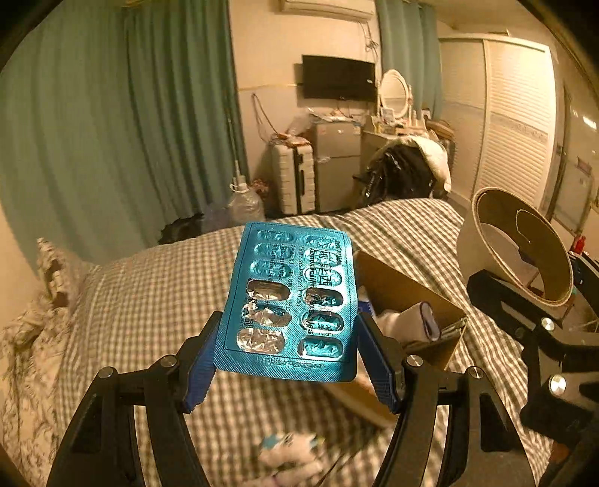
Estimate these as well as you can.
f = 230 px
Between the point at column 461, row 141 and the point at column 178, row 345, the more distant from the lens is the point at column 461, row 141.
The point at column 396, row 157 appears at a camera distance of 1.10 meters.
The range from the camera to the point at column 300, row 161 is 1.62 meters.
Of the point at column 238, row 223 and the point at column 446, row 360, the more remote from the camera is the point at column 238, row 223.
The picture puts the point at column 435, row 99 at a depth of 1.77 meters.
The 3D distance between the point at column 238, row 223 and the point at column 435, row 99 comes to 2.54 meters.
